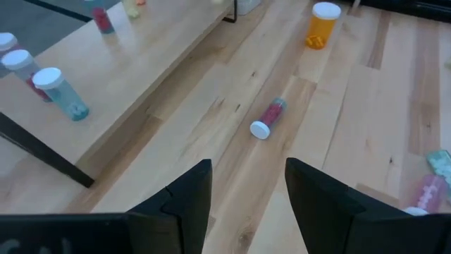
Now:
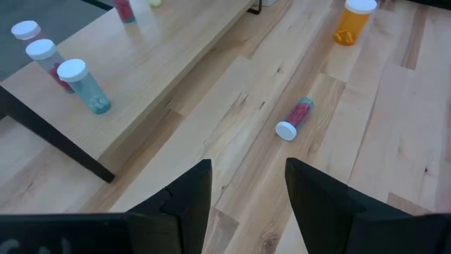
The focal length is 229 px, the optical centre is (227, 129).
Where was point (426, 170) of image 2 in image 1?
[391, 161]
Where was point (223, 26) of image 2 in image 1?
[199, 34]
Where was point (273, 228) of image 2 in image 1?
[248, 223]
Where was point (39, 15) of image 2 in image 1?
[19, 30]
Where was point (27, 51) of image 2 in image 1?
[3, 61]
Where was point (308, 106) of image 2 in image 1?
[280, 106]
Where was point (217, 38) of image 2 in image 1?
[193, 45]
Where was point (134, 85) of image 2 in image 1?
[112, 91]
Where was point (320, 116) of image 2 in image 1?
[293, 115]
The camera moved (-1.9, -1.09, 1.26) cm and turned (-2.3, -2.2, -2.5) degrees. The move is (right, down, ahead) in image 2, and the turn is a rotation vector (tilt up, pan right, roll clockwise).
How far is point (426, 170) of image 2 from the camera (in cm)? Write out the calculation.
Same point in image 1: (391, 161)
Lens distortion: small
With the camera's turn undone = (391, 161) rotated by (2.3, 2.2, 2.5) degrees = (402, 160)
Parallax in x = 402 - 426 = -24 px
Pixels from centre = 402 - 227 = 175 px
Depth = (focal length * move right - pixels from centre * move ahead) / parallax = (229 * (-1.9) - 175 * 1.26) / (-24) = (-435.1 - 220.5) / (-24) = -655.6 / (-24) = 27.3 cm
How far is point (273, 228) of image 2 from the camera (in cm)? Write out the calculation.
Same point in image 1: (248, 223)
Lens distortion: small
With the camera's turn undone = (248, 223) rotated by (2.3, 2.2, 2.5) degrees = (253, 214)
Parallax in x = 253 - 273 = -20 px
Pixels from centre = 253 - 227 = 26 px
Depth = (focal length * move right - pixels from centre * move ahead) / parallax = (229 * (-1.9) - 26 * 1.26) / (-20) = (-435.1 - 32.76) / (-20) = -467.86 / (-20) = 23.4 cm
